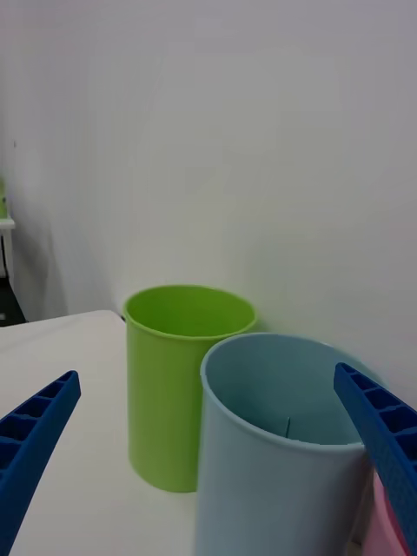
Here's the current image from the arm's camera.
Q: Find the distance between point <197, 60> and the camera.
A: Point <197, 60> sits about 49.7 cm away.
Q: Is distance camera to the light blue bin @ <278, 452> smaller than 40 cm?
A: Yes.
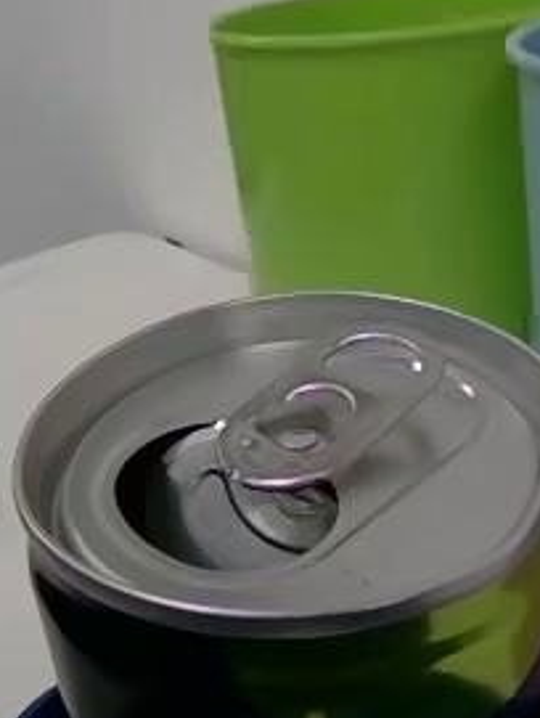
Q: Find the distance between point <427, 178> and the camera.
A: Point <427, 178> sits about 35.1 cm away.
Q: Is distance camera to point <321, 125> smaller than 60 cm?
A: Yes.
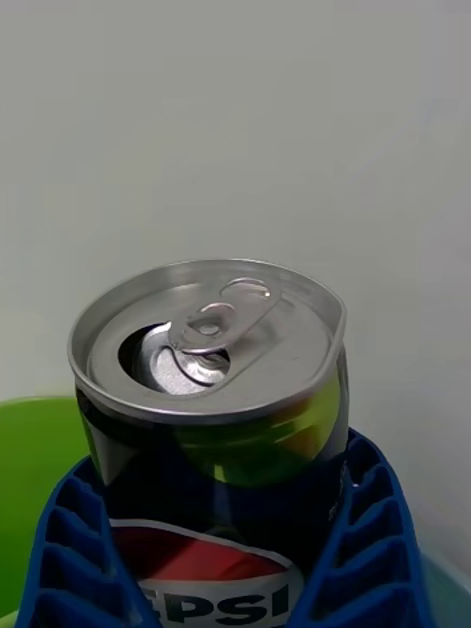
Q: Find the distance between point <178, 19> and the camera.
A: Point <178, 19> sits about 21.0 cm away.
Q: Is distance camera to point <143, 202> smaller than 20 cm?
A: No.
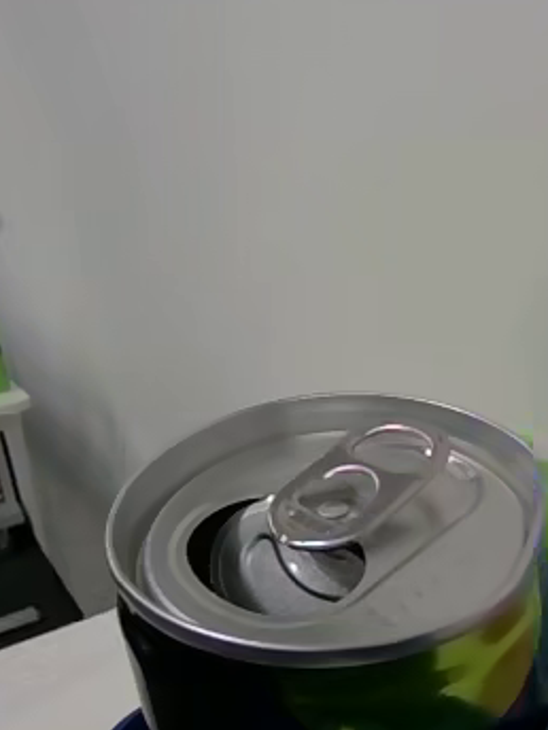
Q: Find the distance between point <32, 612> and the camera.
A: Point <32, 612> sits about 215.6 cm away.
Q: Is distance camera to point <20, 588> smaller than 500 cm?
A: Yes.
